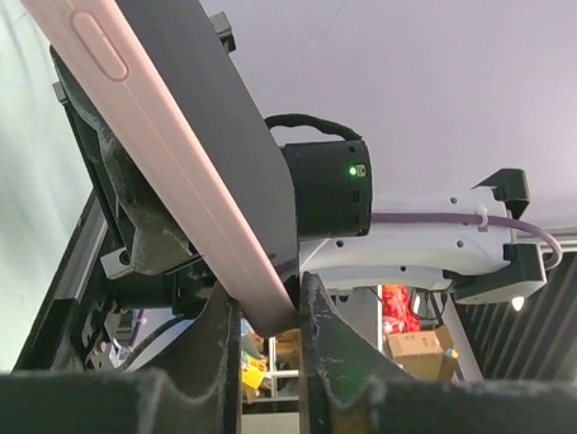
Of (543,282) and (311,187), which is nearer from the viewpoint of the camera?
(311,187)

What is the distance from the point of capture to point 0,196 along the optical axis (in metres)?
0.321

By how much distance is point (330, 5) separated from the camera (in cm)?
63.7

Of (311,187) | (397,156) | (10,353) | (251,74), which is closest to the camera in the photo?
(311,187)

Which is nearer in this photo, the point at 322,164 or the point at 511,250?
the point at 322,164

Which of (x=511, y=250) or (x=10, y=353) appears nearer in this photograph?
(x=10, y=353)

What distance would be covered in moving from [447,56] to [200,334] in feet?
2.247

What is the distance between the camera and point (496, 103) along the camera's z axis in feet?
2.413

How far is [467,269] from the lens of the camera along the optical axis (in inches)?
15.90

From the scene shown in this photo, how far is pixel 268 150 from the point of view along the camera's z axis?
15.5 cm

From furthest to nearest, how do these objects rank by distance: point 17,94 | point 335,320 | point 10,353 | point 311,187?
point 17,94
point 10,353
point 311,187
point 335,320

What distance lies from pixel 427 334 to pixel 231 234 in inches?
176.56

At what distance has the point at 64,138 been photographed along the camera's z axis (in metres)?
0.427

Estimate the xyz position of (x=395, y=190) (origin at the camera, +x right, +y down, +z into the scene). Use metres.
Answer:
(0.174, -0.045, 0.819)

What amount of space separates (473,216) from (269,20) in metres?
0.410

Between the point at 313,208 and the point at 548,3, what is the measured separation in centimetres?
56.9

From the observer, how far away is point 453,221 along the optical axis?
14.56 inches

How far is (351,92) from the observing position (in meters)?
0.712

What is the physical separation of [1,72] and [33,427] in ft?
1.200

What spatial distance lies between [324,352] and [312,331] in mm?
10

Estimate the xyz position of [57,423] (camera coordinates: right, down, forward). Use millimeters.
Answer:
(-15, 14, 32)

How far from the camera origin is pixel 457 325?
4540 millimetres

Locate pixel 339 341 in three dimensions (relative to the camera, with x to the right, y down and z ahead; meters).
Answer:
(0.009, 0.023, 0.090)
